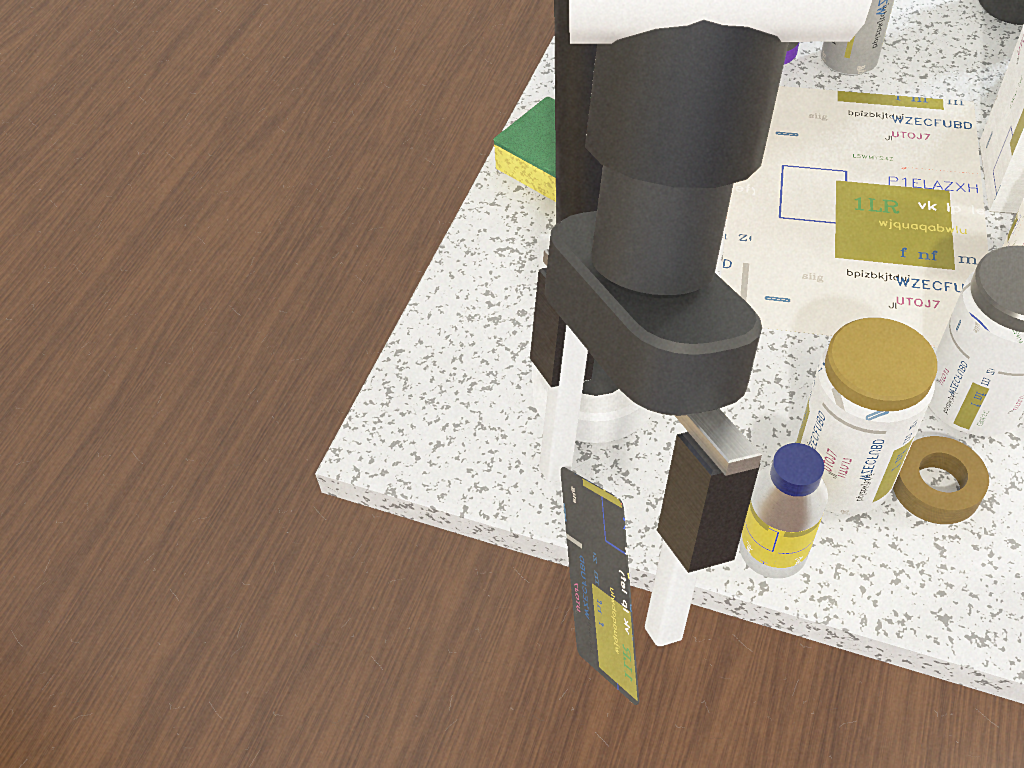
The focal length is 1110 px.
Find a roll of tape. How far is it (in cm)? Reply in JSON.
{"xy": [948, 461], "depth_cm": 76.4}
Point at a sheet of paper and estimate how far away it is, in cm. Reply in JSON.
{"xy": [858, 212], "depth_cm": 92.7}
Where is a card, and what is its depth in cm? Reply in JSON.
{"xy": [600, 581], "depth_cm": 44.4}
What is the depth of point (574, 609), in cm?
47.5
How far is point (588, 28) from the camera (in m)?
0.292
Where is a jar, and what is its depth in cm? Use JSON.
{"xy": [867, 409], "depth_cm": 66.2}
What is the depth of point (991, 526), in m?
0.745
